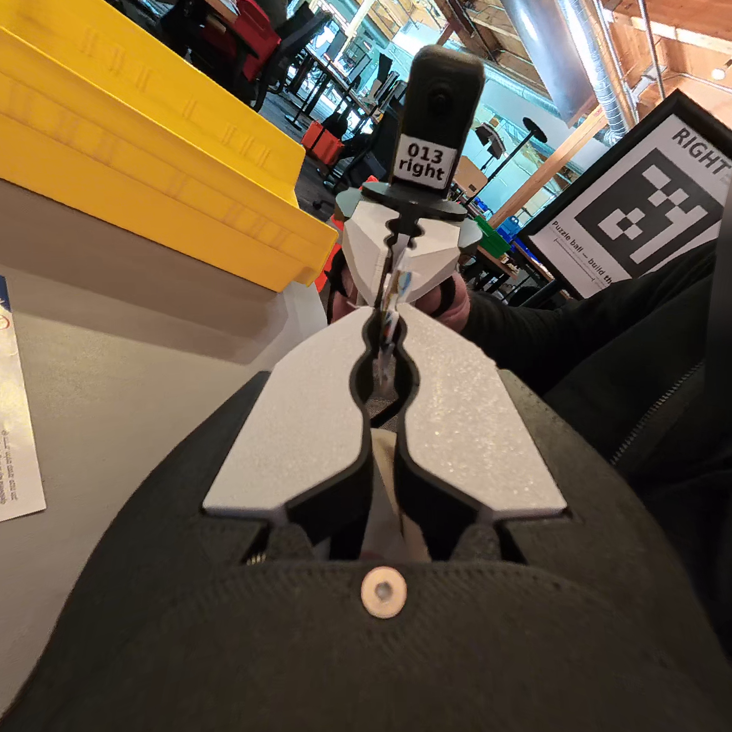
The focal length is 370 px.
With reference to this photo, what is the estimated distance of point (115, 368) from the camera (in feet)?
0.790

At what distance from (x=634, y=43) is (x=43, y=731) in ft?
20.616

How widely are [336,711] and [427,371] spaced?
65 millimetres

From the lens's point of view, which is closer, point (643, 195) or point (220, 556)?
point (220, 556)

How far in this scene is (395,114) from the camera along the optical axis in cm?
204.9

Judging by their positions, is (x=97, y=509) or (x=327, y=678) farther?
(x=97, y=509)

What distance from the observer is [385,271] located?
0.150m

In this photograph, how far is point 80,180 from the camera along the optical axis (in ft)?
0.922

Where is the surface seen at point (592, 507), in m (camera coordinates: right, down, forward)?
(0.039, 0.024, 0.063)

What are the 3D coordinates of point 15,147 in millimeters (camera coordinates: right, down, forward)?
(-240, -152, 255)

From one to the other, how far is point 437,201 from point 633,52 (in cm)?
610.5

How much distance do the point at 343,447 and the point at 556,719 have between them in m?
0.048

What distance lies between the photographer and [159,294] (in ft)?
0.992

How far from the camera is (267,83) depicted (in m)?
2.019

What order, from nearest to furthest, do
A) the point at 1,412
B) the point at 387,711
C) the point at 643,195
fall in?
the point at 387,711
the point at 1,412
the point at 643,195

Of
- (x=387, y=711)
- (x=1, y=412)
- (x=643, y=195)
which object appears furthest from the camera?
(x=643, y=195)

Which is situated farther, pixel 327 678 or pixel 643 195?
pixel 643 195

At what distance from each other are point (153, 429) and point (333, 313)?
0.133 metres

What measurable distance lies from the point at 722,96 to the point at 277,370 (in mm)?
6057

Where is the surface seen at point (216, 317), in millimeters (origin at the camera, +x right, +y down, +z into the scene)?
(-130, -44, 327)

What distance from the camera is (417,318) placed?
4.50 inches

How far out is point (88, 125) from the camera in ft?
0.821

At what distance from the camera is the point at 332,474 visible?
7.1 cm
